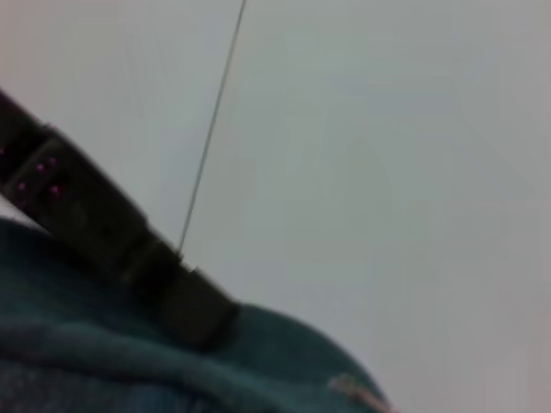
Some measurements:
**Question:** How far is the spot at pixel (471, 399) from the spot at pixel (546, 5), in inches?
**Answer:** 7.9 in

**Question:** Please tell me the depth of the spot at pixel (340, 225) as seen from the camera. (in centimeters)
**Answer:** 45.9 cm

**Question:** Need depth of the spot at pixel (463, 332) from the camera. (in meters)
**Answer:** 0.401 m

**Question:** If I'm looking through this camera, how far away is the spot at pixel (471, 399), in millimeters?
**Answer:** 394 mm

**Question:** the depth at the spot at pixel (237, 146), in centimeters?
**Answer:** 52.2 cm

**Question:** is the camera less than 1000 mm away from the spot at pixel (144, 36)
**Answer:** Yes

